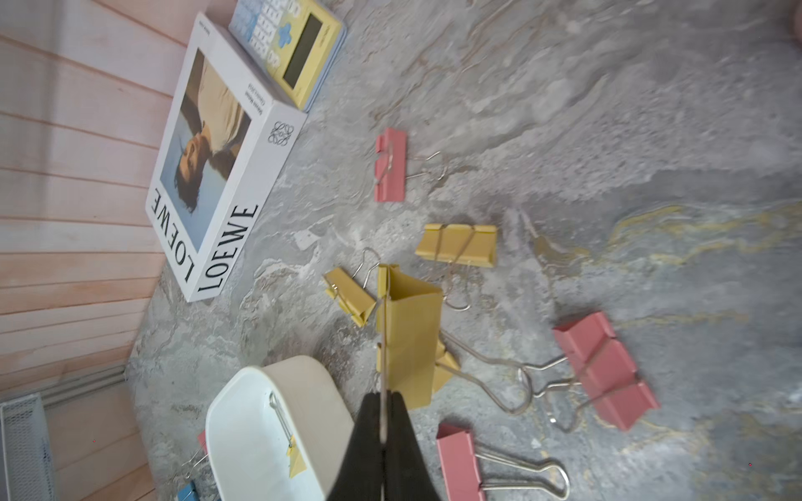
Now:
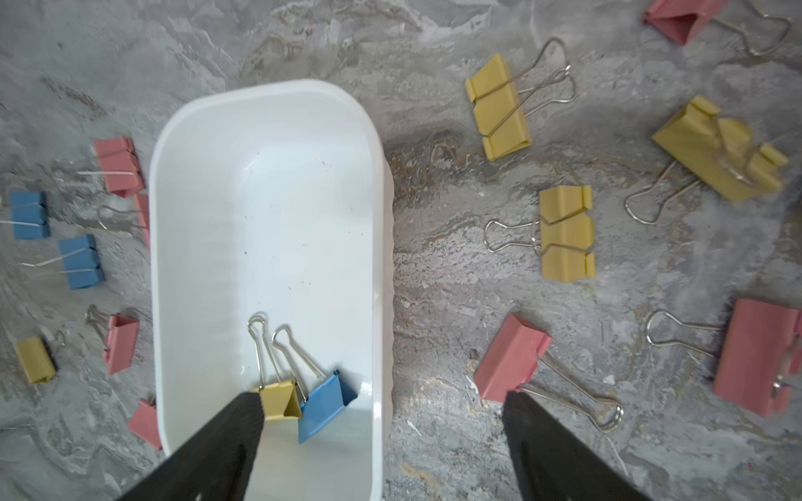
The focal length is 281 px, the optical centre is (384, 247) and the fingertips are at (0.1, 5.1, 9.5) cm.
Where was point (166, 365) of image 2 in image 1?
out of view
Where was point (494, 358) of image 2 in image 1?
[449, 470]
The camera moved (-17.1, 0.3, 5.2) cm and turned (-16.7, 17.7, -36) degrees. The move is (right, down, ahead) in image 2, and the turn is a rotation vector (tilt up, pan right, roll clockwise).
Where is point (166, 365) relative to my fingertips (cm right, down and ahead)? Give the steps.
Match in image 1: out of view, so can't triangulate
Depth ≈ 19.4 cm
Right of the camera ≈ -15.1 cm
Down from the camera ≈ 7.7 cm
Offset = (right, down, depth) − fingertips = (-15.1, 7.7, 19.4) − (0.1, 5.1, 9.5) = (-15.2, 2.6, 9.9) cm
Would closing now pinch that exact spot? no
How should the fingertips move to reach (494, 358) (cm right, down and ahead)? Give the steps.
Match in image 1: (449, 470)
Lens distortion: small
Without the rotation = (449, 470) rotated by (16.7, -17.7, 36) degrees = (260, 340)
Parallax in x = 260 − 494 = -234 px
Pixels from centre = 260 − 384 = -124 px
Depth = (focal length × move right − pixels from centre × move ahead) / parallax = (281 × (-17.1) − (-124) × 5.2) / (-234) = (-4805.1 − (-644.8)) / (-234) = -4160.3 / (-234) = 17.8 cm
Right of the camera ≈ 7.0 cm
Down from the camera ≈ 6.6 cm
Offset = (right, down, depth) − fingertips = (7.0, 6.6, 17.8) − (0.1, 5.1, 9.5) = (6.9, 1.5, 8.3) cm
Would closing now pinch that exact spot? no
